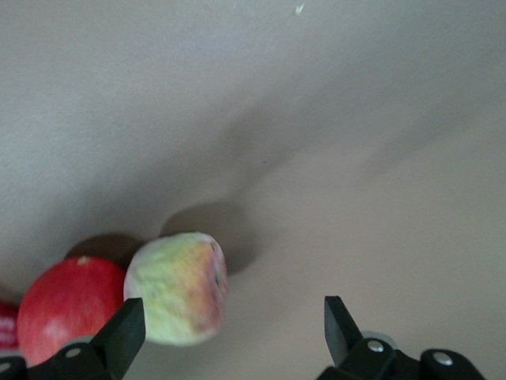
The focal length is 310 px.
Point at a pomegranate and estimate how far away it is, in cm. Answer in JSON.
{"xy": [64, 304], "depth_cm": 19.0}
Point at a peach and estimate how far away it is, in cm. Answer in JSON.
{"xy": [177, 289], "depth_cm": 19.6}
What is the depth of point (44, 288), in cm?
19.5
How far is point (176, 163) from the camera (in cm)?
22.1
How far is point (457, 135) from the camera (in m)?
0.239
